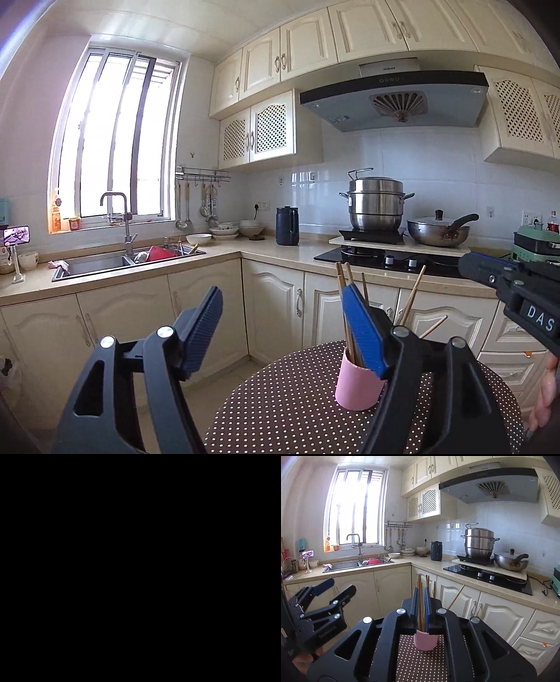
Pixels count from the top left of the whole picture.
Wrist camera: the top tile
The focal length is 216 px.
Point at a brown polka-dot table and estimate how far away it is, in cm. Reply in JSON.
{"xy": [287, 401], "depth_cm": 28.9}
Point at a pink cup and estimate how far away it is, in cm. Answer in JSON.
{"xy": [357, 388], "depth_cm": 24.9}
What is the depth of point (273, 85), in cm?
106.5
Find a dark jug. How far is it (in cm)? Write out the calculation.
Position in the image: (287, 226)
Opposite edges: (275, 226), (299, 226)
Size in pixels = 299 - 275 = 24 px
True size ≈ 14.1 cm
Distance from the camera = focal length × true size / size in pixels = 216 × 14.1 / 24 = 126.9 cm
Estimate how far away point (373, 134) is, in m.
1.16
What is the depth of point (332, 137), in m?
1.33
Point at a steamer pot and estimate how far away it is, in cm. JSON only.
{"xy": [376, 206], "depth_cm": 87.3}
